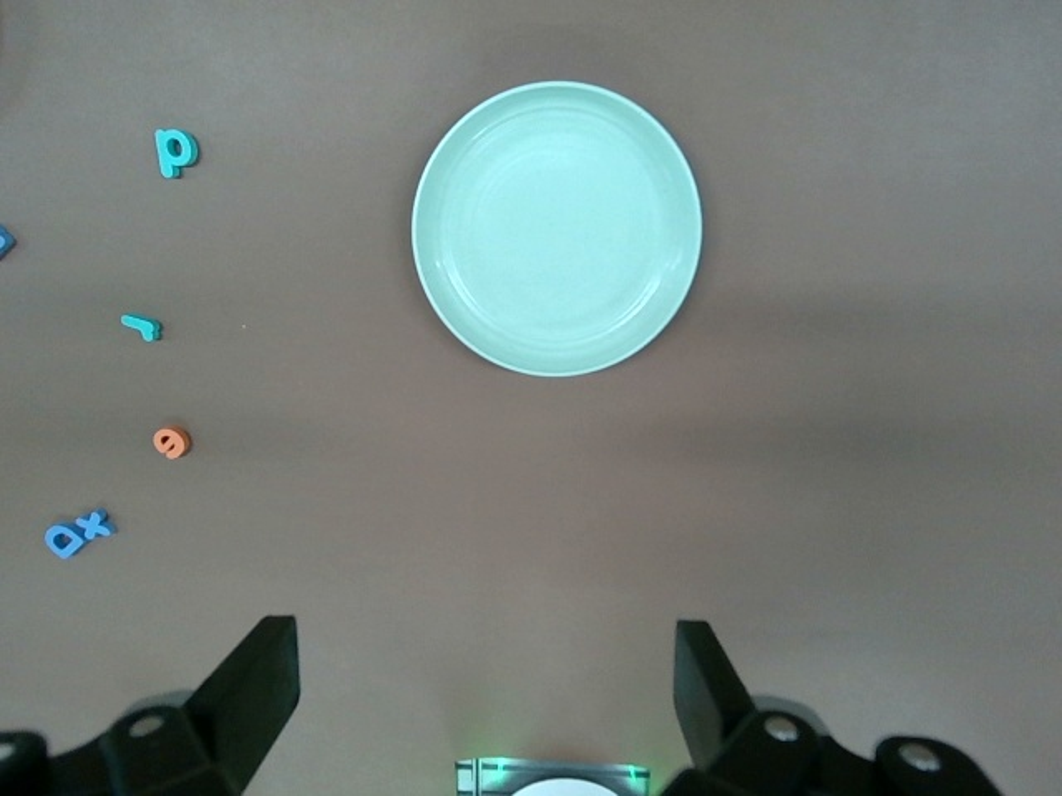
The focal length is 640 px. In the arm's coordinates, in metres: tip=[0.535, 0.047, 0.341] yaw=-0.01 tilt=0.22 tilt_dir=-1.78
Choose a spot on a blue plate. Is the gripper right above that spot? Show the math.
Blue plate: at (558, 206)
Spot straight below the gripper: (535, 334)
Offset right in the picture ≈ 0.016 m
Offset up in the picture ≈ 0.092 m
Picture right, in the arm's axes = (cos(yaw), sin(yaw)) = (cos(-0.01), sin(-0.01)) = (1.000, -0.010)
Picture up, in the arm's axes = (-sin(yaw), cos(yaw)) = (0.010, 1.000)
Move = offset right × picture right + offset up × picture up = 0.016 × (1.000, -0.010) + 0.092 × (0.010, 1.000) = (0.017, 0.092) m
Target = tip + move = (0.535, 0.047) + (0.017, 0.092) = (0.552, 0.139) m
Distance to move = √(0.017² + 0.092²) = 0.094 m
Lined up (within 0.02 m)? 0.094 ≥ 0.02, so no
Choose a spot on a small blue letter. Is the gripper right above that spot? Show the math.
Small blue letter: at (178, 150)
Spot straight below the gripper: (535, 334)
Offset right in the picture ≈ -0.254 m
Offset up in the picture ≈ 0.133 m
Picture right, in the arm's axes = (cos(yaw), sin(yaw)) = (cos(-0.01), sin(-0.01)) = (1.000, -0.010)
Picture up, in the arm's axes = (-sin(yaw), cos(yaw)) = (0.010, 1.000)
Move = offset right × picture right + offset up × picture up = -0.254 × (1.000, -0.010) + 0.133 × (0.010, 1.000) = (-0.253, 0.136) m
Target = tip + move = (0.535, 0.047) + (-0.253, 0.136) = (0.282, 0.183) m
Distance to move = √((-0.253)² + 0.136²) = 0.287 m
Lined up (within 0.02 m)? 0.287 ≥ 0.02, so no
